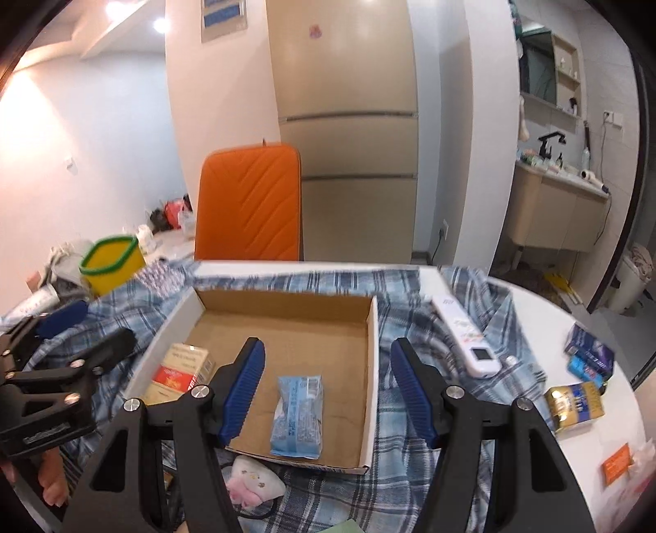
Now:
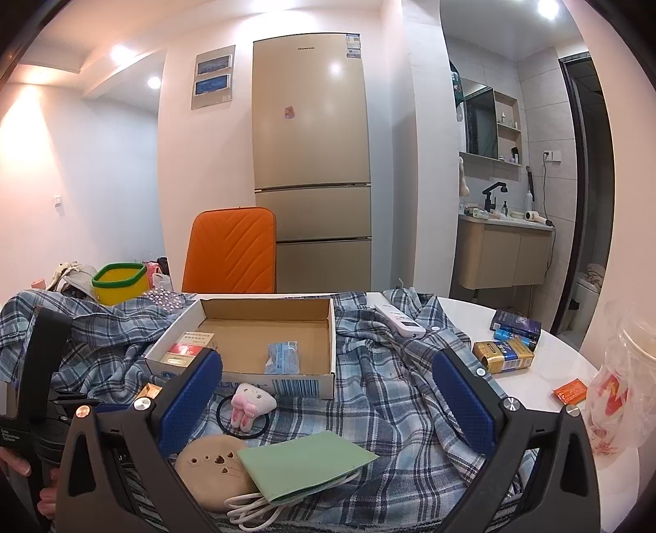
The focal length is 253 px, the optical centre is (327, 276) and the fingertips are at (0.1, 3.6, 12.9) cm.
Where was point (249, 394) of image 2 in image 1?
[248, 480]
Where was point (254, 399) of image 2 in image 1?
[255, 487]
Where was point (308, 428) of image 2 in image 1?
[326, 514]
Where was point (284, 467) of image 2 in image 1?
out of view
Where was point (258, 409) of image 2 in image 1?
[260, 498]
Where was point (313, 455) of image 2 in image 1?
out of view
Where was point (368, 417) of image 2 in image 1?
[404, 515]
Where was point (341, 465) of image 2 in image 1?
out of view
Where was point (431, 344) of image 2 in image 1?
[505, 396]
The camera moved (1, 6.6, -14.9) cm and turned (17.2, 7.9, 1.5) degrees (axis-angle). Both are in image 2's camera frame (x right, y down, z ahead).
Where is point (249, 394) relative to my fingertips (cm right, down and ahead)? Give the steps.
In image 1: (248, 480)
Lens distortion: too large to triangulate
Depth ≈ 22.2 cm
Right of the camera ≈ -7.8 cm
Down from the camera ≈ 11.7 cm
From the fingertips = (right, down, depth) - fingertips = (-7.8, 11.7, 22.2) - (0.1, 3.6, 12.9) = (-7.9, 8.1, 9.3) cm
Would closing now pinch that exact spot? no
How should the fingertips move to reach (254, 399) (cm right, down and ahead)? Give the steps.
In image 1: (255, 487)
Lens distortion: too large to triangulate
Depth ≈ 21.8 cm
Right of the camera ≈ -7.2 cm
Down from the camera ≈ 12.0 cm
From the fingertips = (right, down, depth) - fingertips = (-7.2, 12.0, 21.8) - (0.1, 3.6, 12.9) = (-7.3, 8.4, 8.9) cm
Would closing now pinch that exact spot? no
